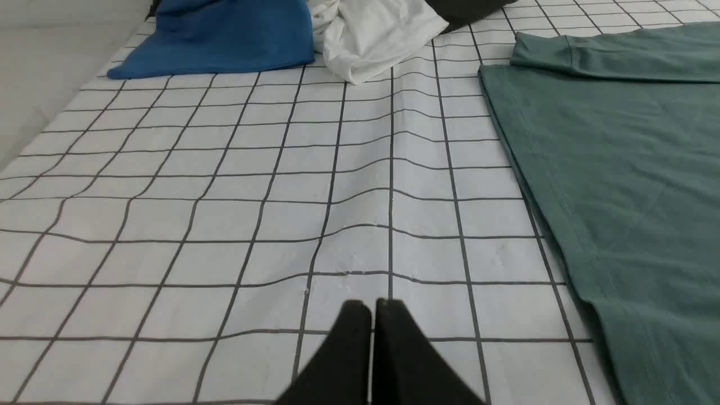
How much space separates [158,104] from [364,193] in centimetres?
26.8

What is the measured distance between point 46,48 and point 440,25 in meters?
0.513

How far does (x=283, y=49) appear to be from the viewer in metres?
0.555

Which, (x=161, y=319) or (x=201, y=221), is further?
(x=201, y=221)

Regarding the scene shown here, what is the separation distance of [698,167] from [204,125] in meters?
0.404

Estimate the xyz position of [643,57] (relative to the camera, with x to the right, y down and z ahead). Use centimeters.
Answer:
(27.1, -14.7, 49.4)

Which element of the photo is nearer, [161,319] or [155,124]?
[161,319]

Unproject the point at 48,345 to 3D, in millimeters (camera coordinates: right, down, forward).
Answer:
(-175, 76, 284)

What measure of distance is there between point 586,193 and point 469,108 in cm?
14.5

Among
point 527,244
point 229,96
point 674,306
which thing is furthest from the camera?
point 229,96

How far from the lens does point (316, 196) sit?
37.5cm

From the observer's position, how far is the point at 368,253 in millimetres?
310

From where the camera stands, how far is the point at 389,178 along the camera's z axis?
0.369 metres

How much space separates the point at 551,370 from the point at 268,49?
441 millimetres

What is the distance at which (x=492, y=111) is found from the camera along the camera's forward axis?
1.487ft

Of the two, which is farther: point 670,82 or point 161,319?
point 670,82

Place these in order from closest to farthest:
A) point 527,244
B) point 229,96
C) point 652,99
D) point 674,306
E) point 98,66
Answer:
point 674,306 → point 527,244 → point 652,99 → point 229,96 → point 98,66

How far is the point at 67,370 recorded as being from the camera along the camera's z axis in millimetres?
270

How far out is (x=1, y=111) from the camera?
52.9 centimetres

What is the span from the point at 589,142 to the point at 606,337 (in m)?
0.195

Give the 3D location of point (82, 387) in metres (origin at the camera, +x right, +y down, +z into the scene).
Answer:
(-0.144, 0.092, 0.262)

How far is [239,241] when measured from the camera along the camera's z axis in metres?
0.341

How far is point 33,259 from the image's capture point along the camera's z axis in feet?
1.094
